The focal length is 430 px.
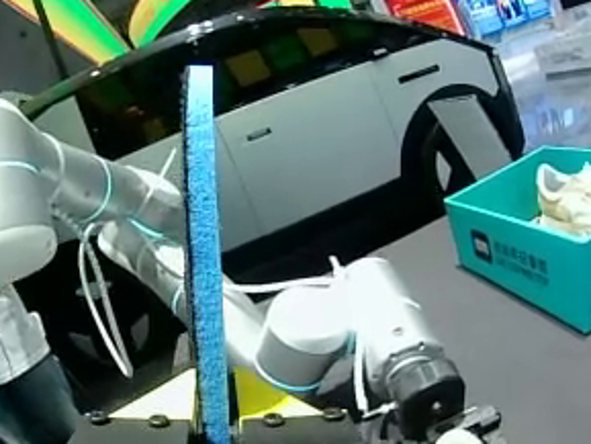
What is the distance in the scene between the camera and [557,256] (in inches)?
20.23

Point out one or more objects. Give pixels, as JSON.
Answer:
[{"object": "insole", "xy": [205, 277]}]

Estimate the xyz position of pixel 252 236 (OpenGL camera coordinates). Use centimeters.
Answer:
(-27.1, -9.0, -274.0)

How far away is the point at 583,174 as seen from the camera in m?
0.680

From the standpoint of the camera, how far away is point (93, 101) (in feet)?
8.016

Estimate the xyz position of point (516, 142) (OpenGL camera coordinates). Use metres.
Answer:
(1.743, 0.595, -3.029)

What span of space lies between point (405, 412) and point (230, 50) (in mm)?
2587

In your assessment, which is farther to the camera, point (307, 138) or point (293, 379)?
point (307, 138)

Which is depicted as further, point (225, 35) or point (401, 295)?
point (225, 35)

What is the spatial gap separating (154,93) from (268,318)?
2375 millimetres

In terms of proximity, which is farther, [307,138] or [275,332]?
[307,138]

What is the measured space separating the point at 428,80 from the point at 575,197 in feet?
7.726

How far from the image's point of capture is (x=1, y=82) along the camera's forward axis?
14.800ft

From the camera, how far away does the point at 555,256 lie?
518 millimetres

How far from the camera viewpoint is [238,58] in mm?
2595

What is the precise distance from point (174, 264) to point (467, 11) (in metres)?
7.125

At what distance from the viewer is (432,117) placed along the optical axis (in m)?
2.833

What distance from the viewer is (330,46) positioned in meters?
2.680
